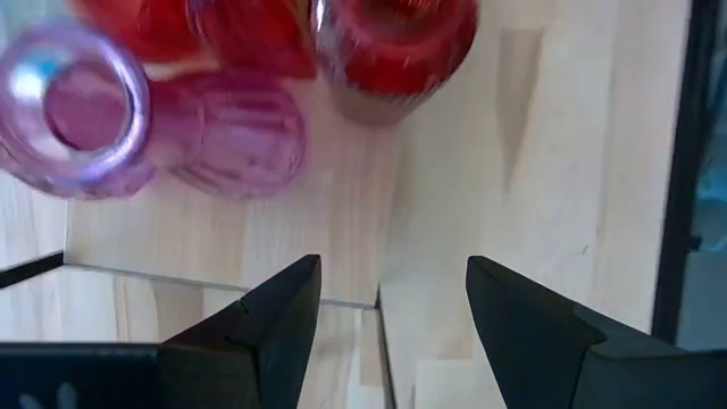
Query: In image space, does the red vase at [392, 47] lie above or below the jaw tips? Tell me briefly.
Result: In the frame, the red vase at [392, 47] is above the jaw tips.
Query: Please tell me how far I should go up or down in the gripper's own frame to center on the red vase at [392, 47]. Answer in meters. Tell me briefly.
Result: Shift 0.062 meters up.
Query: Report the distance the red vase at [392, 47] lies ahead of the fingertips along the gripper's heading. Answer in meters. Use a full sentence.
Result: The axial distance from the jaws to the red vase at [392, 47] is 0.006 meters.
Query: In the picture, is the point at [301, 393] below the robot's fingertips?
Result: Yes.
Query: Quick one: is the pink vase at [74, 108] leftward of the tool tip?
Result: Yes
